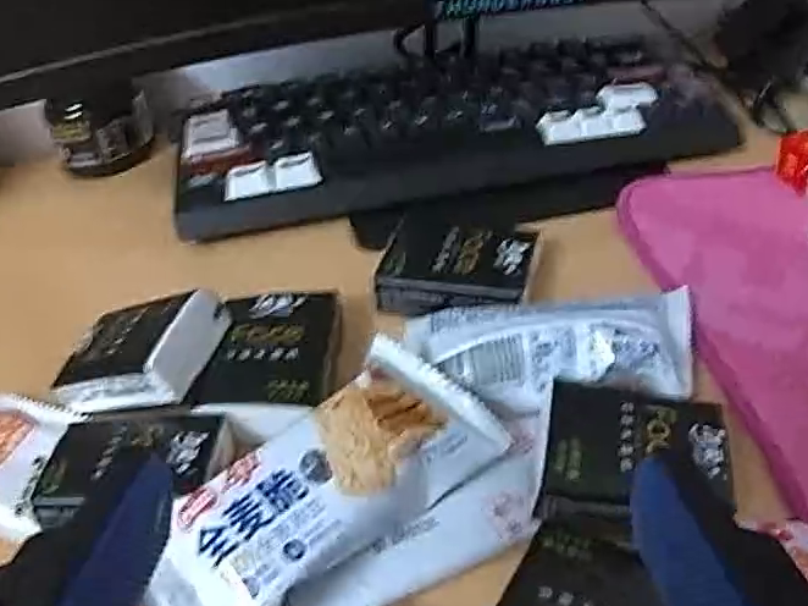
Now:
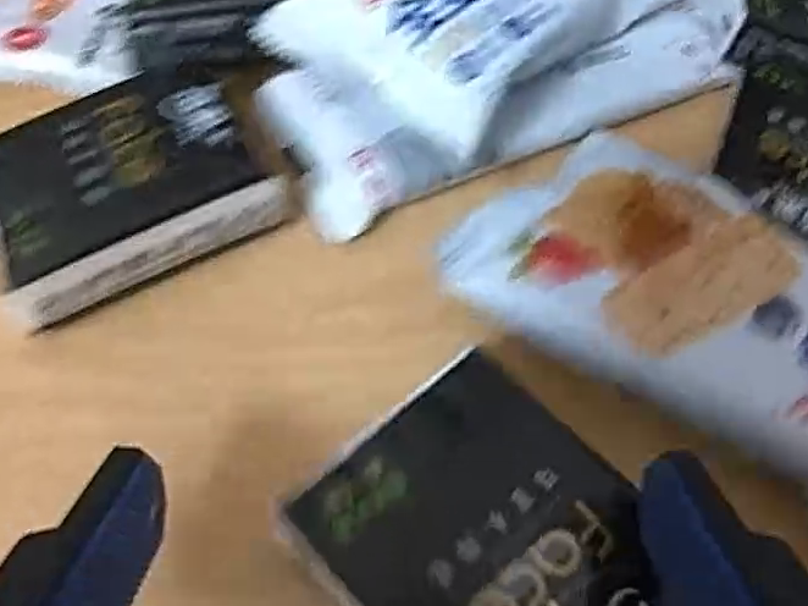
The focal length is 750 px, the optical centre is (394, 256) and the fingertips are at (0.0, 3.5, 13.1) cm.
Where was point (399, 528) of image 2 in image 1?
out of view
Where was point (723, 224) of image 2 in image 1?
out of view
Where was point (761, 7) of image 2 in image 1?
[561, 471]
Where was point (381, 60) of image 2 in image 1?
[193, 573]
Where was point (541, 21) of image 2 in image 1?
[319, 539]
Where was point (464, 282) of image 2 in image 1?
out of view
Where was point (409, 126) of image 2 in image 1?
out of view
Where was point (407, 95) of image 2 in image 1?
[211, 603]
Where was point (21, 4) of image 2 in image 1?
out of view
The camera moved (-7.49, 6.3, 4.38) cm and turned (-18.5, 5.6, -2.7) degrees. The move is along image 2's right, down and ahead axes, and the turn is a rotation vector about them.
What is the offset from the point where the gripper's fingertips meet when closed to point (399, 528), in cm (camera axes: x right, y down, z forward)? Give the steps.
Same point in image 1: out of view, so can't triangulate
Depth by eye ≈ 11.7 cm
Right of the camera ≈ 0.1 cm
Down from the camera ≈ 4.4 cm
Offset = (right, down, depth) − fingertips = (0.1, 4.4, 11.7) − (0.0, 3.5, 13.1) = (0.1, 0.9, -1.4) cm
Would closing now pinch that exact spot? yes
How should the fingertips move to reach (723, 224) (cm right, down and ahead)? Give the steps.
Same point in image 1: out of view, so can't triangulate
Depth by eye ≈ 14.0 cm
Right of the camera ≈ 6.6 cm
Down from the camera ≈ -0.7 cm
Offset = (right, down, depth) − fingertips = (6.6, -0.7, 14.0) − (0.0, 3.5, 13.1) = (6.6, -4.2, 0.9) cm
Would closing now pinch that exact spot? no
